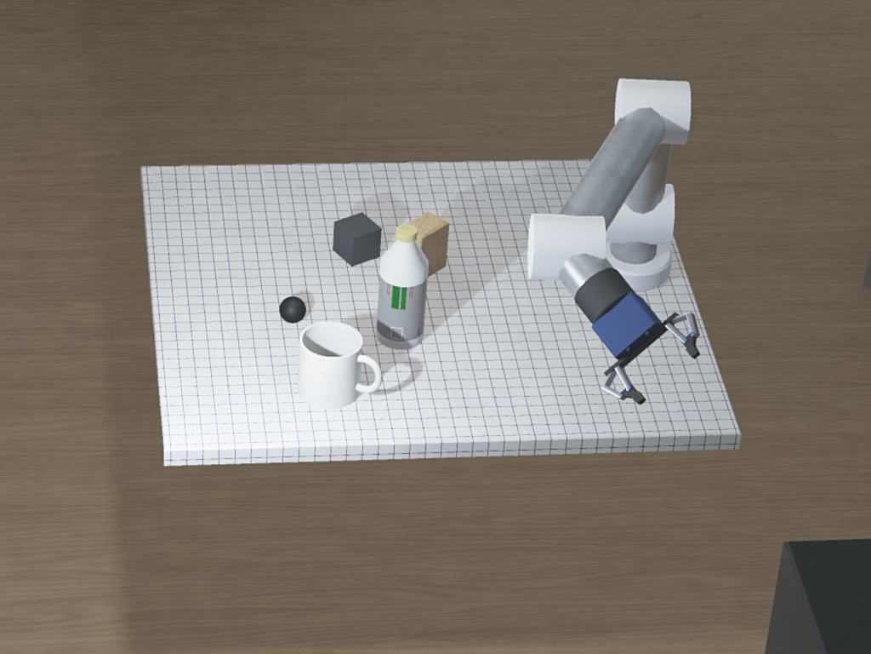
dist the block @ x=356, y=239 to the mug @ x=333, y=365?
approx. 0.36 m
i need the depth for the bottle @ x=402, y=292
approx. 4.21 m
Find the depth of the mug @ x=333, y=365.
approx. 4.10 m
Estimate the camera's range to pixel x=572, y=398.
approx. 4.20 m
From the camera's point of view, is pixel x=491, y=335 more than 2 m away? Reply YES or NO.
YES
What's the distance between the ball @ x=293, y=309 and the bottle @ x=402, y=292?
approx. 0.18 m
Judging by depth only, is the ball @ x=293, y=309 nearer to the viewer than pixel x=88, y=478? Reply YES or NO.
YES
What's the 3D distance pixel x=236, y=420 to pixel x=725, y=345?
approx. 1.85 m
